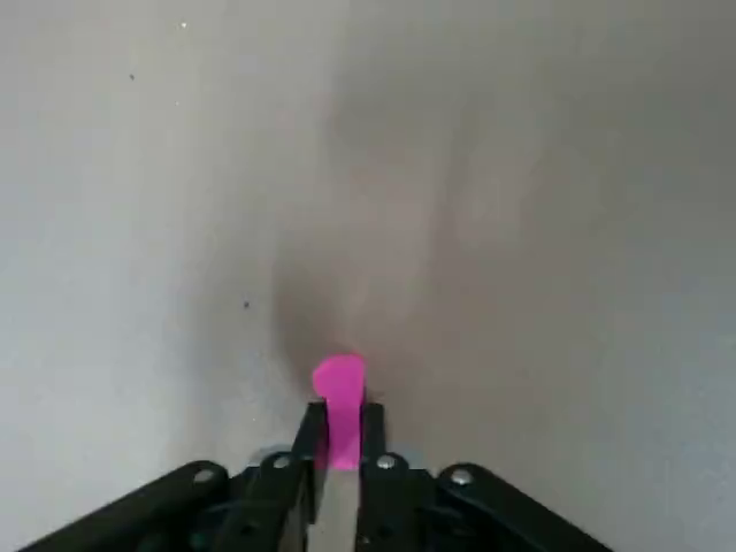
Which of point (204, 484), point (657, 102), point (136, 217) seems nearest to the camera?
point (204, 484)

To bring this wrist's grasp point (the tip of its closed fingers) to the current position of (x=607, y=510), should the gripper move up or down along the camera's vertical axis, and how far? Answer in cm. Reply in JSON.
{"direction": "down", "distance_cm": 3.2}

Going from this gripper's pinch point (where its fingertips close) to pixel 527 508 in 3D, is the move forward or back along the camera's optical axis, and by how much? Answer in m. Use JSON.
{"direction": "back", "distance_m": 0.065}

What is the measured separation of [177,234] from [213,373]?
0.05 meters

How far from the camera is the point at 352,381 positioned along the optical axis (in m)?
0.16

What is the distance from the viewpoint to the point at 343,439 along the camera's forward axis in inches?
6.03

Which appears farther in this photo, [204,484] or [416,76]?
[416,76]

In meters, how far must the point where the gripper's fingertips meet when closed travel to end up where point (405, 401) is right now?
0.02

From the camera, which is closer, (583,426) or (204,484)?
(204,484)

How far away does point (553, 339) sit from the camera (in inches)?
5.98

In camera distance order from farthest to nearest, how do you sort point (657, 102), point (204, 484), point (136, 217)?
point (136, 217) → point (657, 102) → point (204, 484)

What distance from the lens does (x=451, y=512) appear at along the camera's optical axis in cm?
9.8

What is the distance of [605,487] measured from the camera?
159 millimetres

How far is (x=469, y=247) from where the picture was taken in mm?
149

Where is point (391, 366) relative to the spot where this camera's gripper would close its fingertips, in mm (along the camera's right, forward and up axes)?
(16, 2, 21)

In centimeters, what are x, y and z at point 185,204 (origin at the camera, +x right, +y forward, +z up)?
(-6.4, 15.5, 2.7)

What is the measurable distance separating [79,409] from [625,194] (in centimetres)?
21.2

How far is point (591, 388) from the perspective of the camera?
153mm

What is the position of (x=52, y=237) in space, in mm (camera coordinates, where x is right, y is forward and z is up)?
(-116, 161, 16)

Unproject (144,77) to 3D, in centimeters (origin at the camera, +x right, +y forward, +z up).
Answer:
(-7.6, 15.0, 6.9)

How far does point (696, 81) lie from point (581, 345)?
0.293ft

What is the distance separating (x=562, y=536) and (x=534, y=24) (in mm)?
139

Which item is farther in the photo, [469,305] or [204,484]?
[469,305]

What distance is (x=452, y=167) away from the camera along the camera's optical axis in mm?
146

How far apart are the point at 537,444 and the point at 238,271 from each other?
0.12 m

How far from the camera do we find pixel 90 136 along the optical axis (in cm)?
15.4

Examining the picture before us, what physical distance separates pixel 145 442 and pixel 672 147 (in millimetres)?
212
